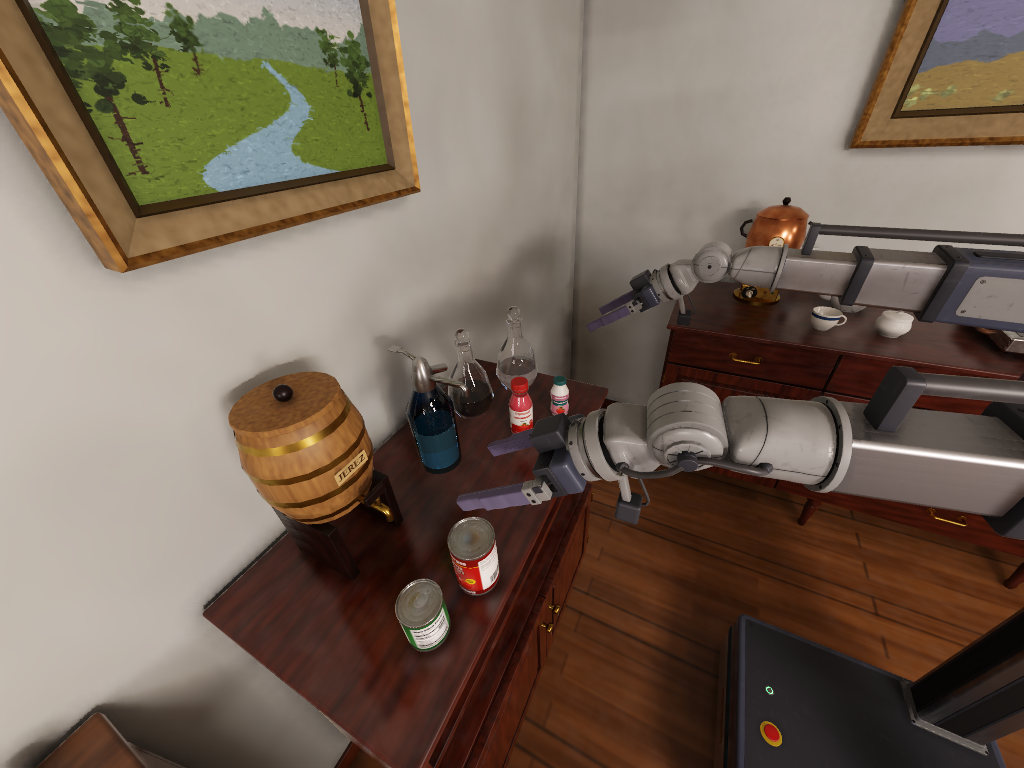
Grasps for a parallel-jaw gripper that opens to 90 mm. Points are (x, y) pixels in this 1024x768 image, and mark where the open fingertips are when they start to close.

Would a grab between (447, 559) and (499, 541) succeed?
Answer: Yes

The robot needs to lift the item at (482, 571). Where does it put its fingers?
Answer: [[445, 557], [500, 542]]

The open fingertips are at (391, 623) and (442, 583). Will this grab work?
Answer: Yes

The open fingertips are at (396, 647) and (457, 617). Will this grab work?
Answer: Yes

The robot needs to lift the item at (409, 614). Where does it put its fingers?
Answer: [[394, 630], [449, 595]]

